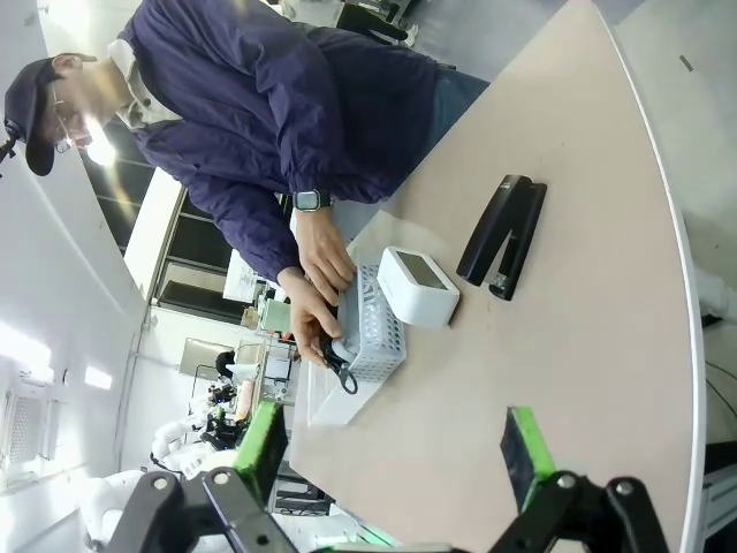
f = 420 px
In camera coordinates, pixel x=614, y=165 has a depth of 0.29m.
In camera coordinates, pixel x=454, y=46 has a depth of 2.77m.
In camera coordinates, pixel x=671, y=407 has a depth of 0.20m.
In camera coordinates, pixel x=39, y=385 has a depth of 2.35m.
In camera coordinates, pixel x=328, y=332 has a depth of 0.65m.
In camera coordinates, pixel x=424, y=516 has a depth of 0.44m.
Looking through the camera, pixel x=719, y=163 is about 0.84m away.
